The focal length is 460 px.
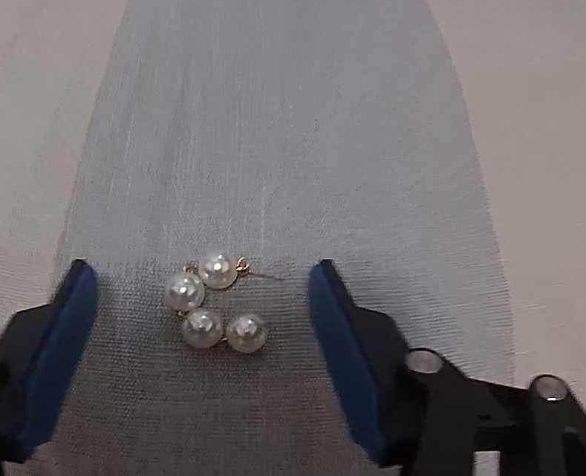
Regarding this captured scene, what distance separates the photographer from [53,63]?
15.8 cm

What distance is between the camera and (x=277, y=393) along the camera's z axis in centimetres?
12.6

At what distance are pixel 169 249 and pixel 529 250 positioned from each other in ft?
0.41

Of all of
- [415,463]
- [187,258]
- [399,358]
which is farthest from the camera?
[187,258]

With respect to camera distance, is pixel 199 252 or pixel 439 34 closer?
pixel 199 252

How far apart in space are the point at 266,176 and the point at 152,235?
0.04 meters

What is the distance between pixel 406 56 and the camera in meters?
0.18

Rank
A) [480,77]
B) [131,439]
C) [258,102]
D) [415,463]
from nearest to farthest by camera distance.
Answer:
1. [415,463]
2. [131,439]
3. [258,102]
4. [480,77]

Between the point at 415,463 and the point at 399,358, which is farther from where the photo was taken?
the point at 399,358

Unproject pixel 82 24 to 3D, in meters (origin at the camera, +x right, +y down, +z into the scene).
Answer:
(-0.090, -0.092, 0.167)

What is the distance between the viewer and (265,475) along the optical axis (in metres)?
0.12

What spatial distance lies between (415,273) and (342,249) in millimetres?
25

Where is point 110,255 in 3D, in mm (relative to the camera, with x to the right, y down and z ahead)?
(-56, 7, 133)

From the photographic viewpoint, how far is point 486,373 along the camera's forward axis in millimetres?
136

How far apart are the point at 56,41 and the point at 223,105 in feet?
0.27

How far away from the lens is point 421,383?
81 millimetres

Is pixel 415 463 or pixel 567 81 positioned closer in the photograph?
pixel 415 463

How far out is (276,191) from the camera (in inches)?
5.86

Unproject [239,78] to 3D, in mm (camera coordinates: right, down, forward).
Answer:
(-19, -60, 165)

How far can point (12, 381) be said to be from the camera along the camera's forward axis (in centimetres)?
6.8

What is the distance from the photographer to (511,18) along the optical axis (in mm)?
204

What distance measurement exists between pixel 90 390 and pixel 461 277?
120 millimetres

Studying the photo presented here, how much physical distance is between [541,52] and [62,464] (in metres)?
0.26
